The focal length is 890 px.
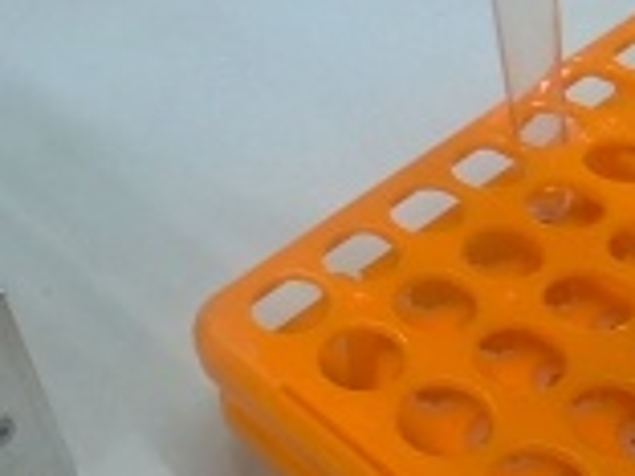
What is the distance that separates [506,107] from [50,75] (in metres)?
0.227

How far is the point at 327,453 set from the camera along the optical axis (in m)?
0.177

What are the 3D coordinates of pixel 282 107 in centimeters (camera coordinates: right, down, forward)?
(-1.5, -5.1, 35.4)

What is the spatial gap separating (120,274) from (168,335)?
0.114 ft

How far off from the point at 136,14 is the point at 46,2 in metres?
0.056

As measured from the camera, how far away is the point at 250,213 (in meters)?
0.307

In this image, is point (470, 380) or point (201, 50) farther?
point (201, 50)

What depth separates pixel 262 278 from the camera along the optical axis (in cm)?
21.0

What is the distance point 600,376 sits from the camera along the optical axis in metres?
0.184

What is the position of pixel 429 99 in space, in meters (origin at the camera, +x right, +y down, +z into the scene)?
(0.040, -0.052, 0.349)

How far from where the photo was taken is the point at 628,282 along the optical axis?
0.660 feet

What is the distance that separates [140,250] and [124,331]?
3.7 cm

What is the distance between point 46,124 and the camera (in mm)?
358

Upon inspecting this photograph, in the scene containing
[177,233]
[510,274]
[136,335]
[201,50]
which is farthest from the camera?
[201,50]

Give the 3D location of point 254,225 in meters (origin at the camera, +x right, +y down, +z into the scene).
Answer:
(-0.022, -0.004, 0.301)

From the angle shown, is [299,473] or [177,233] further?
[177,233]

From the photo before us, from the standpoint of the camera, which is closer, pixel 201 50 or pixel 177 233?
pixel 177 233

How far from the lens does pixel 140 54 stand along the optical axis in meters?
0.395

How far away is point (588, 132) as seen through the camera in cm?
24.3

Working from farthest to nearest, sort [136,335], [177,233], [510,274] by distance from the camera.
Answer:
[177,233] → [136,335] → [510,274]

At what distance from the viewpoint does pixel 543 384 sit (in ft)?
0.612

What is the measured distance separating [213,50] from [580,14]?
0.496ft
